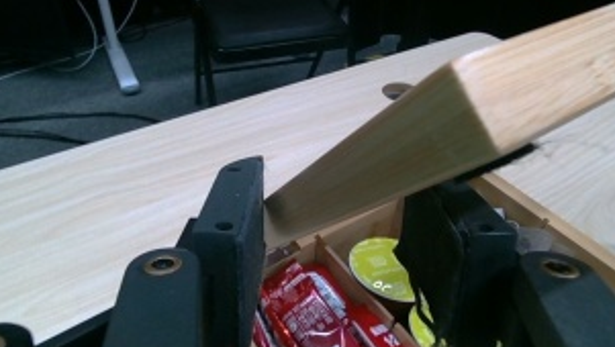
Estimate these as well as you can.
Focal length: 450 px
1. Can the camera see the lid right now?
Yes
